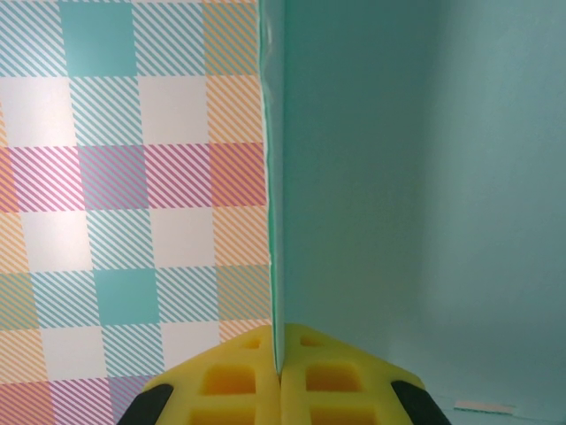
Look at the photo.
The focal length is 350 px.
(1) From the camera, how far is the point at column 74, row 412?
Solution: 54.3 centimeters.
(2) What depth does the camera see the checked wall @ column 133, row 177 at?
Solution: 47.6 centimeters.
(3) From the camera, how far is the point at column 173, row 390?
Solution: 6.1 centimeters.
